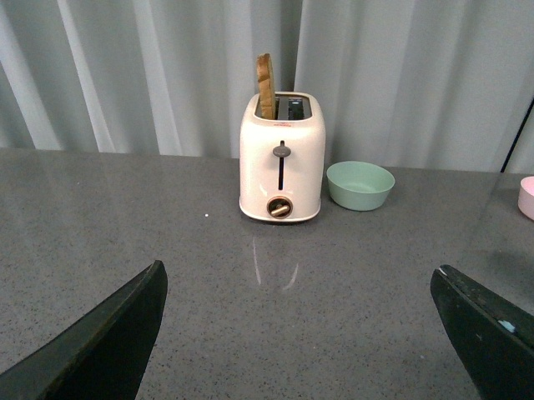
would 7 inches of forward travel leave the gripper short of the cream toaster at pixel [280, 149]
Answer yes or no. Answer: Yes
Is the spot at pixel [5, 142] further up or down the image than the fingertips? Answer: Up
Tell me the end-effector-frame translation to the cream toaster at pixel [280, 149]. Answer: Right: 0.4 inches; down: 3.6 inches; forward: 13.7 inches
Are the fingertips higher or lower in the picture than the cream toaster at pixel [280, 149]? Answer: Lower
